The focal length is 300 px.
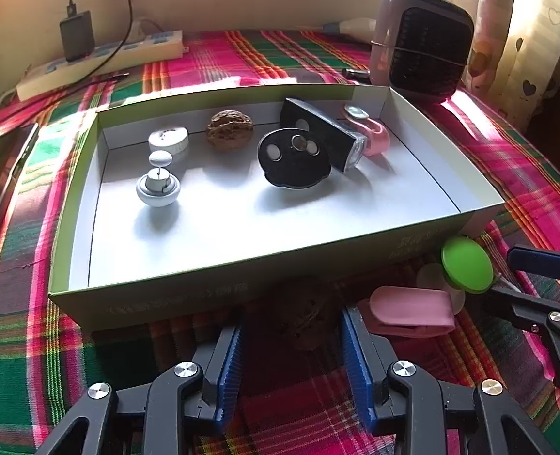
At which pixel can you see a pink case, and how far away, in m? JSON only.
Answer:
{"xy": [410, 311], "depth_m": 0.115}

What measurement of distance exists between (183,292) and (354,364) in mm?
69

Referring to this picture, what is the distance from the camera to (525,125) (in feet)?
2.205

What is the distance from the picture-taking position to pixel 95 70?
296 millimetres

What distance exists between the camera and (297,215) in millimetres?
172

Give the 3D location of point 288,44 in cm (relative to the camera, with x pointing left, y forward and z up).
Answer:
(-1.1, 41.2, 29.2)

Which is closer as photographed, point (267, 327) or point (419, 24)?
point (267, 327)

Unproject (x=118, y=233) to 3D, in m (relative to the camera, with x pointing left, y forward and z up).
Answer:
(0.091, 0.152, -0.003)

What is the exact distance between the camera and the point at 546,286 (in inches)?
6.08

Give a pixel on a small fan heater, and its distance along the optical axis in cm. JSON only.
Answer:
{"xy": [422, 42], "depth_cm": 24.6}

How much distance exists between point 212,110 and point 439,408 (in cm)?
21.9

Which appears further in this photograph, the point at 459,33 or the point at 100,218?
the point at 459,33

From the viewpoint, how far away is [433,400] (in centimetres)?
6.1

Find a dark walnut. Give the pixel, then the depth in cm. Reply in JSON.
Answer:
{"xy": [306, 311], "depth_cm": 11.4}

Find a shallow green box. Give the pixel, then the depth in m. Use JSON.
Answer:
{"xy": [178, 290], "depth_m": 0.109}

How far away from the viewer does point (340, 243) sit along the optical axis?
11.7 cm

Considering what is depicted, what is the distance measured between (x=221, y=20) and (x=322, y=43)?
0.605ft

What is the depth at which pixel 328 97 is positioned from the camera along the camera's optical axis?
227 millimetres

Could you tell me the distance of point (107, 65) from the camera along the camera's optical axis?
0.305 meters

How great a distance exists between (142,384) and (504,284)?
0.203 m

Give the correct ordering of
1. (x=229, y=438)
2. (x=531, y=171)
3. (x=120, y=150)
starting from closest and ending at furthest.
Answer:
1. (x=229, y=438)
2. (x=120, y=150)
3. (x=531, y=171)
